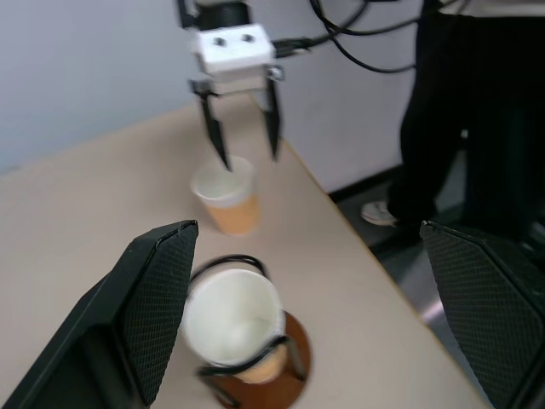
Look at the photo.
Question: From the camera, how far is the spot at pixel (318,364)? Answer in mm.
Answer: About 319 mm.

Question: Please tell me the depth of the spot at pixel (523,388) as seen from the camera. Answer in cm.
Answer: Around 6.2 cm.

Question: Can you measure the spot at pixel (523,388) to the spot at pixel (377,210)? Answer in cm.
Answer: 119.1 cm

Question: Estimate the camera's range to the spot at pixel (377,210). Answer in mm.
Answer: Estimated at 1207 mm.

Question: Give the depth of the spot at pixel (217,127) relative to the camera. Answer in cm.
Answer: Roughly 30.7 cm from the viewpoint.

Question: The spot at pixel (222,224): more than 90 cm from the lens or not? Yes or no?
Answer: no

